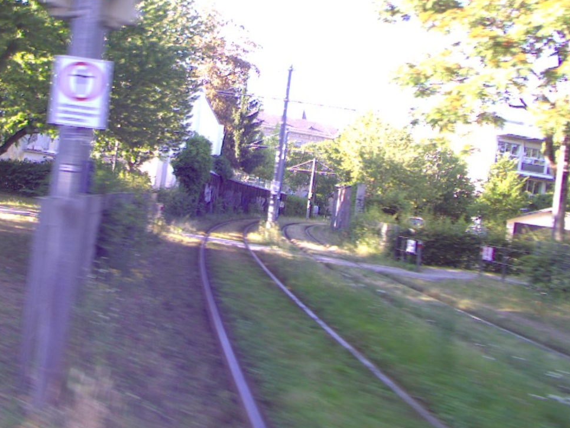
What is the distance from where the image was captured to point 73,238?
337 centimetres

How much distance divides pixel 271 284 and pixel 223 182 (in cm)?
3395

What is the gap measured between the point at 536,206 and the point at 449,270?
109ft

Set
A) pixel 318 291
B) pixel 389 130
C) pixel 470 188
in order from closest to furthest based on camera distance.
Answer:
pixel 318 291 → pixel 389 130 → pixel 470 188

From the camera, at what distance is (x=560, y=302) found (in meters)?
13.9

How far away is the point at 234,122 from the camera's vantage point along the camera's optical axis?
56.3 meters

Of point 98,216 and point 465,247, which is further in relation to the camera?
point 465,247

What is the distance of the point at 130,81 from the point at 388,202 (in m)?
16.8

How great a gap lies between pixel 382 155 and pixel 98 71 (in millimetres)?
31916

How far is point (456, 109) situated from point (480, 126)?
14.0ft

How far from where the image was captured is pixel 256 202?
202ft

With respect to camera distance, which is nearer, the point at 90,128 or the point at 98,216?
the point at 90,128

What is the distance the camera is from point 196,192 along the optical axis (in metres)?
31.9

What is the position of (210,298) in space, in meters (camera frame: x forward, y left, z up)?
(8.67, 1.13, -1.21)

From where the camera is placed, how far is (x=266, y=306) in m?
8.38

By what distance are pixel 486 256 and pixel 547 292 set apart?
3.78 meters

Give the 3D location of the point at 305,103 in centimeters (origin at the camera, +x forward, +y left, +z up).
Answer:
(2472, -78, 447)

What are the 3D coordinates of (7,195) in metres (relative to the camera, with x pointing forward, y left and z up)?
(25.78, 12.94, 0.81)

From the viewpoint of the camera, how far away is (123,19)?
3.63 meters

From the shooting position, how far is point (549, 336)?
9926 millimetres

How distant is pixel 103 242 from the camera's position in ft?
24.0

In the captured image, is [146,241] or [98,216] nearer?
[98,216]

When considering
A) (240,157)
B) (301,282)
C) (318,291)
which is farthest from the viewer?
(240,157)
